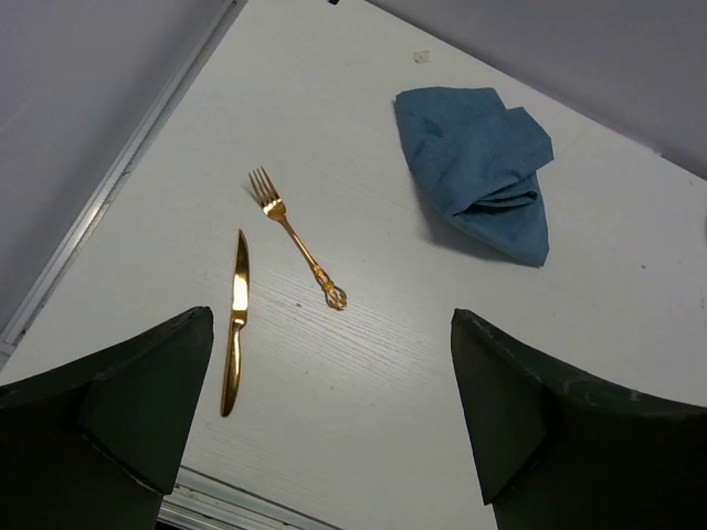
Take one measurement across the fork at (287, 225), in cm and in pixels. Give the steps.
Physical span ≈ 21.1 cm
Opposite edges: (252, 172), (342, 309)
Apparent span = √((342 − 252)² + (309 − 172)²) = 164 px
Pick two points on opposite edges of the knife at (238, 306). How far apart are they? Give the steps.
Physical span ≈ 20.2 cm
Opposite edges: (229, 414), (245, 240)
Apparent span = √((245 − 229)² + (414 − 240)²) = 175 px
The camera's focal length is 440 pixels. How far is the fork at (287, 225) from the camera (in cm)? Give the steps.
Depth = focal length × physical span ÷ apparent span = 440 × 21.1 ÷ 164 = 56.6 cm
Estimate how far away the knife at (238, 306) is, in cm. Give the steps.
Depth = focal length × physical span ÷ apparent span = 440 × 20.2 ÷ 175 = 50.8 cm
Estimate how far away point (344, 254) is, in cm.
55.5
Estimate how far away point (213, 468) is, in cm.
45.8
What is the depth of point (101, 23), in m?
0.44
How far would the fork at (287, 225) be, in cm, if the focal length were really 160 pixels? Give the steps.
Depth = focal length × physical span ÷ apparent span = 160 × 21.1 ÷ 164 = 20.6 cm
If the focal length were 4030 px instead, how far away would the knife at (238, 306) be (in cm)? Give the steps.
Depth = focal length × physical span ÷ apparent span = 4030 × 20.2 ÷ 175 = 465.2 cm
